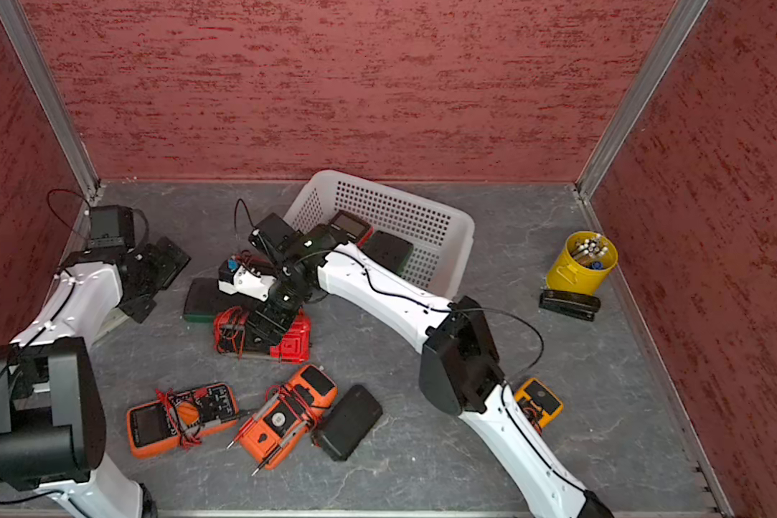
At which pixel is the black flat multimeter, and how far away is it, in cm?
(351, 417), 85.6 cm
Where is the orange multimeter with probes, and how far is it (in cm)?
(287, 412), 84.6 cm
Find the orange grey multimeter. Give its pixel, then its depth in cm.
(165, 424), 82.9 cm
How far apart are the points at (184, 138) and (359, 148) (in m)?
0.40
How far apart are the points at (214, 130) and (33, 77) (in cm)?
36.3
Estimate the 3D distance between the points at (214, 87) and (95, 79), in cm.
24.3
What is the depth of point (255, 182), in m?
1.25
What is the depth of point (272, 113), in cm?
111.6
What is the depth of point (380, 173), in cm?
125.6
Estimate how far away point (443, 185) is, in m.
1.24
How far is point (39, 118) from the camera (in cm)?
106.3
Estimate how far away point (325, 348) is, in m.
0.97
